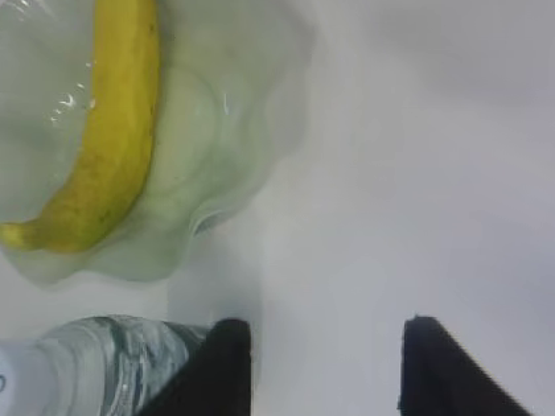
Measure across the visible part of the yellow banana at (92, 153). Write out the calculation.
Physical span ≈ 16.5 cm
Endpoints: (53, 250), (155, 0)
Span in pixels = √((155 - 53)² + (250 - 0)²) = 270 px
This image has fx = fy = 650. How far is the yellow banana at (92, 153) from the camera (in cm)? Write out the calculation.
Distance = focal length · physical span / span in pixels = 650 · 16.5 / 270 = 39.7 cm
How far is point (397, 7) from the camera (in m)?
0.393
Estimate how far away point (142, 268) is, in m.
0.356
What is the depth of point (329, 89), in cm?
39.4
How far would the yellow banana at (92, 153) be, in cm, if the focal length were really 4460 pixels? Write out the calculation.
Distance = focal length · physical span / span in pixels = 4460 · 16.5 / 270 = 272.6 cm
